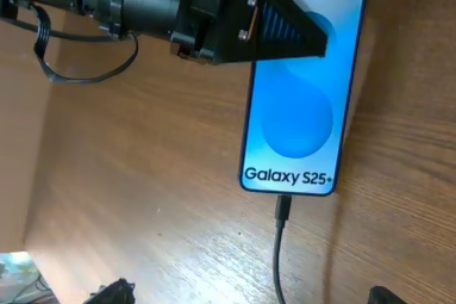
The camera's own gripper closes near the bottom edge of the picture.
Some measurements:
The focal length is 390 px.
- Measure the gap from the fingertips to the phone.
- 194 millimeters
